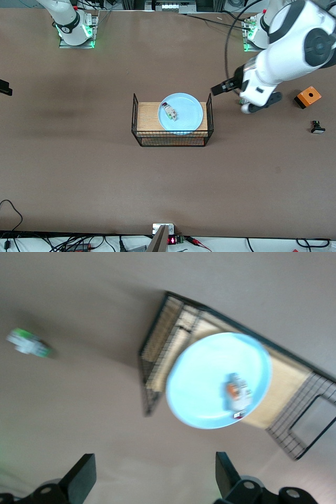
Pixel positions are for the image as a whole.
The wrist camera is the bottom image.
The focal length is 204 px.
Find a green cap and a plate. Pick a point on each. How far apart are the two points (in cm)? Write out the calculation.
Green cap: at (29, 344), depth ~ 40.3 cm
Plate: at (199, 384), depth ~ 35.5 cm
Gap in the image plane ~ 34.1 cm
Depth gap = 40.3 - 35.5 = 4.8 cm
Straight-line distance = sqrt(gap in the image plane**2 + depth gap**2) = sqrt(34.1**2 + 4.8**2) = 34.4 cm
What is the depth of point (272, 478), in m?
0.813
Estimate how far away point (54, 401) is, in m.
0.510
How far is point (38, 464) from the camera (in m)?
0.593
